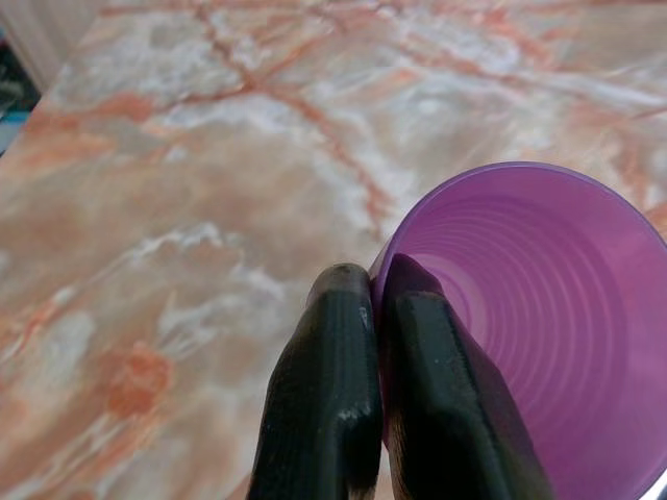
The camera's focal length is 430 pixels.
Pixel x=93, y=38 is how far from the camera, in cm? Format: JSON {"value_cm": 43.9}
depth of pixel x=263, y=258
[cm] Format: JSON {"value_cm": 26.9}
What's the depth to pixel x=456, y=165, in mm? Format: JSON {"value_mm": 320}
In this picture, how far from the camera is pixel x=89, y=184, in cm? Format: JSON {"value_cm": 30.8}
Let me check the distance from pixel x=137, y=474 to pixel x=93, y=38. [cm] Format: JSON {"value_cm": 43.8}
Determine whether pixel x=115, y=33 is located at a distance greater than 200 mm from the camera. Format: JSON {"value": true}
